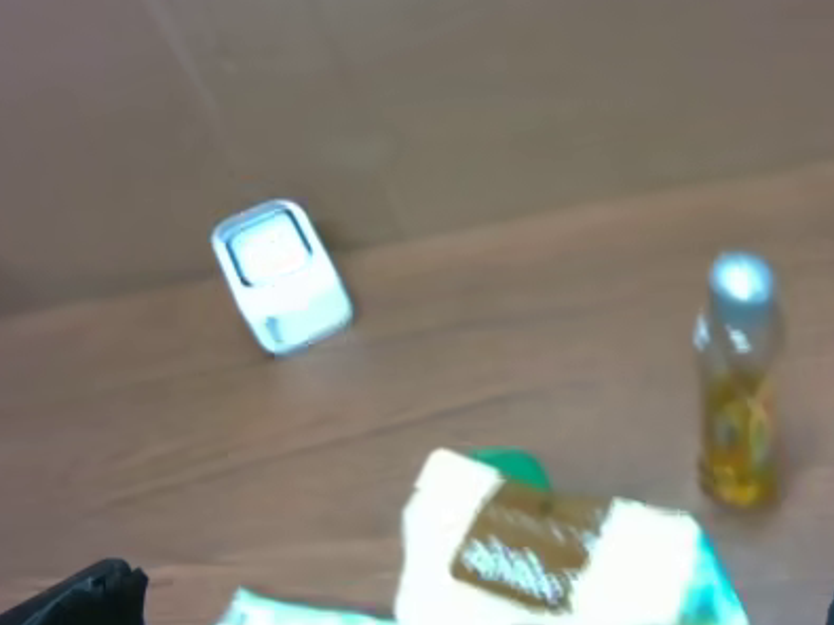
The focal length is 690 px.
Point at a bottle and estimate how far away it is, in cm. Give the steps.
Location: (737, 332)
Opposite edges: (702, 379), (770, 380)
Apparent size = sqrt((770 - 702)^2 + (380 - 379)^2) = 68 px
Real size ≈ 3.5 cm
Depth = focal length * real size / apparent size = 690 * 3.5 / 68 = 35.5 cm
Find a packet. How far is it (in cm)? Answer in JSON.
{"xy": [545, 577], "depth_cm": 31.9}
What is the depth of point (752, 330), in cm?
34.7
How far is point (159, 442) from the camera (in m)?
0.59
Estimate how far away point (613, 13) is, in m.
0.59
